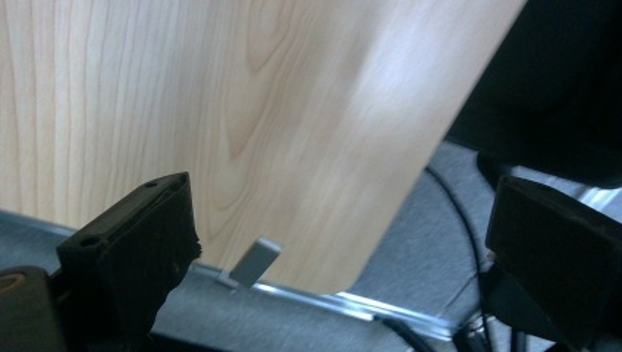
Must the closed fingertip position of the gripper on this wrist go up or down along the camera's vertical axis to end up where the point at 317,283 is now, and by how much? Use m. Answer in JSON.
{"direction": "down", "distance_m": 0.080}

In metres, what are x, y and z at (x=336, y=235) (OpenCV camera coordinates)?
(0.019, 0.043, 0.235)

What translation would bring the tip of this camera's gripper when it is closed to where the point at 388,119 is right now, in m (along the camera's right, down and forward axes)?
(0.037, -0.042, 0.082)

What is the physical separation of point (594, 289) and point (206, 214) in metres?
0.208

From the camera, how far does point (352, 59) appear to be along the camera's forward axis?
17.9cm

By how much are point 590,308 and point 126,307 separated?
0.309 feet

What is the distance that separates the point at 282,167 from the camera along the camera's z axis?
20.9 cm

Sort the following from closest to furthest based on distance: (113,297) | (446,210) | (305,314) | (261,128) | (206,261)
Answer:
1. (113,297)
2. (261,128)
3. (206,261)
4. (446,210)
5. (305,314)

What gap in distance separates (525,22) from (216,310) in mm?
1112

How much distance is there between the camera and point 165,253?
78mm

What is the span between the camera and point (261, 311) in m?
1.074

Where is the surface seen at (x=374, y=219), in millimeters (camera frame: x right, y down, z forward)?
(46, 31, 229)

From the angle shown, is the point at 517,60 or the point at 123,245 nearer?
the point at 123,245

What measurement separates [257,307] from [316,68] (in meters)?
1.032

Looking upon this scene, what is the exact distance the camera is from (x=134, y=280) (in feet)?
0.217

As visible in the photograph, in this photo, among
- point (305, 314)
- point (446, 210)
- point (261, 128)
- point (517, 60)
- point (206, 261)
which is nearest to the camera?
point (261, 128)

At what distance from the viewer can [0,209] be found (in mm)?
224

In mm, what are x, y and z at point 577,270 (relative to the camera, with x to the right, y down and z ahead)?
(56, 20, 67)

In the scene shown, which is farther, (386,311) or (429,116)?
(386,311)

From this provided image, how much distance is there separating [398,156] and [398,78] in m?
0.049

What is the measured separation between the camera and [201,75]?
0.182 metres

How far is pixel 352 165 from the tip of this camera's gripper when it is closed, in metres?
0.098

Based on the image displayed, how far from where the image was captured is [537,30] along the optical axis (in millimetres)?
255

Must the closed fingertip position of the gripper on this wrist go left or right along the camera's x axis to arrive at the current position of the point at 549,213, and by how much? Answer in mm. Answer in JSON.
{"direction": "right", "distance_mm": 46}

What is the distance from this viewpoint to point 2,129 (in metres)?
0.195

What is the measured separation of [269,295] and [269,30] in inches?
39.30

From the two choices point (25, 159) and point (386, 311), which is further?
point (386, 311)
